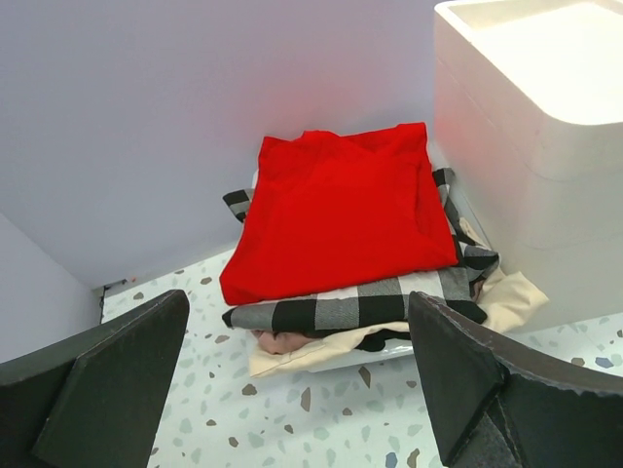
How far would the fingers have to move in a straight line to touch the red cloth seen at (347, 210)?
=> I'd put it at 32.6 cm.
